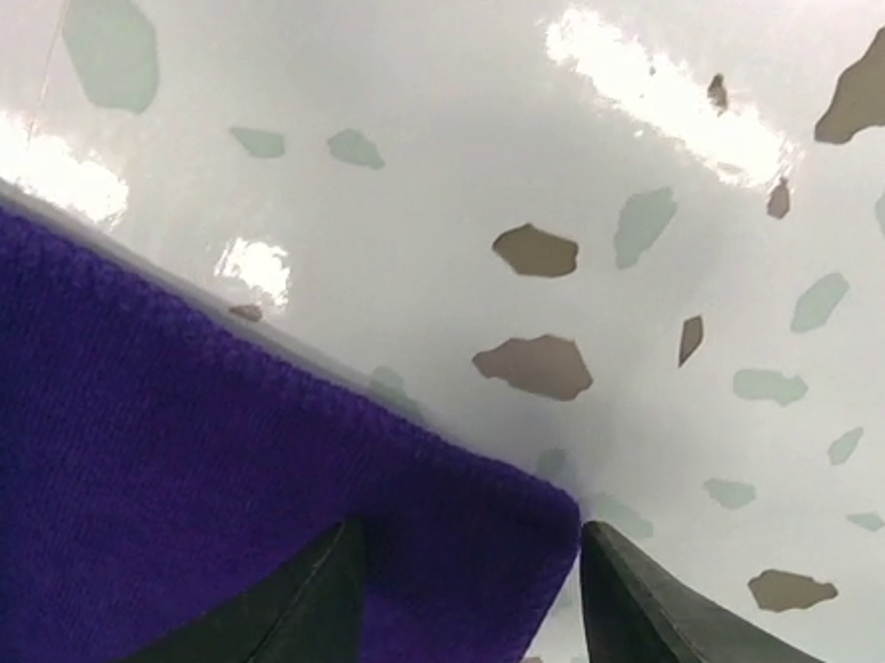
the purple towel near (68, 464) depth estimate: 146 mm
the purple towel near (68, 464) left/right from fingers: 75 mm to the left
